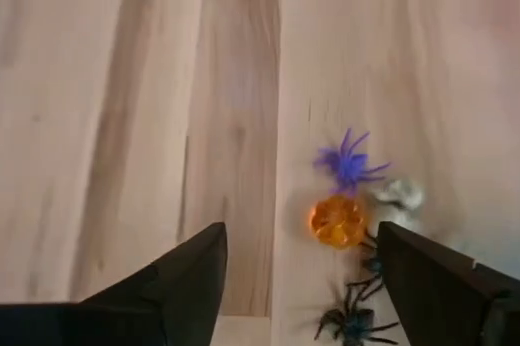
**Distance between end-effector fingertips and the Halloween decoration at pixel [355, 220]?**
0.042 m

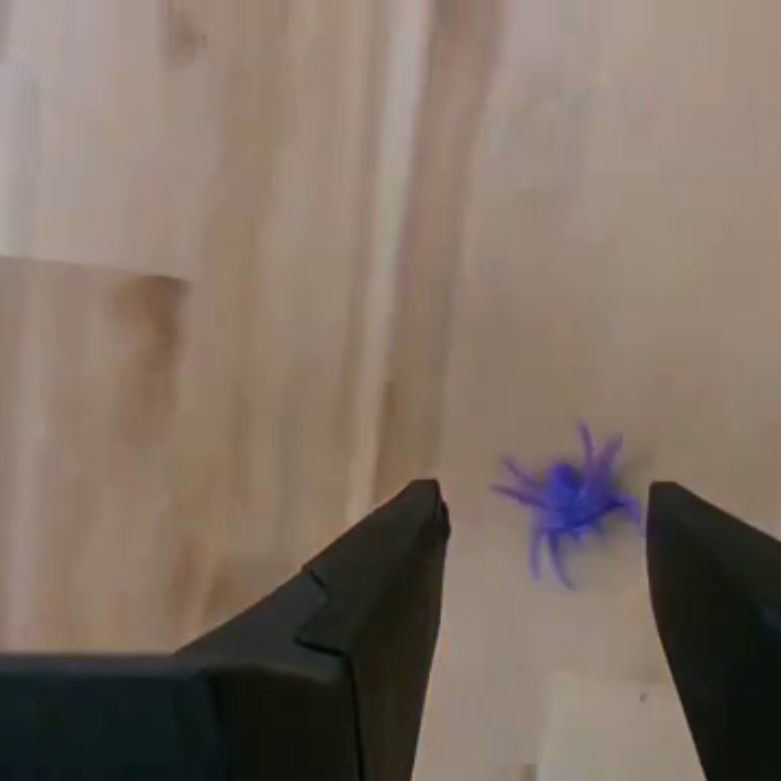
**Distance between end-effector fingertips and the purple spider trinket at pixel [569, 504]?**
0.044 m

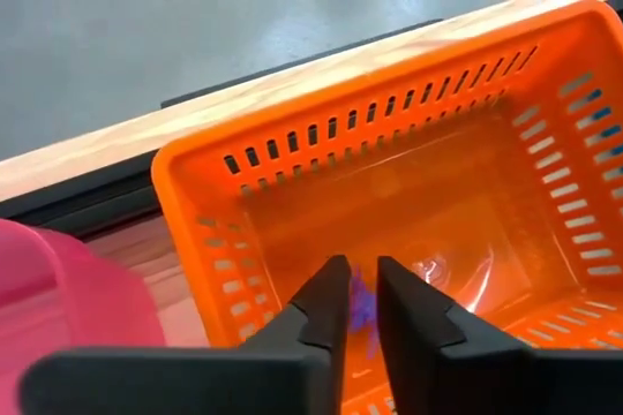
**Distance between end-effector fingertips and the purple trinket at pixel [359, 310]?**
0.042 m

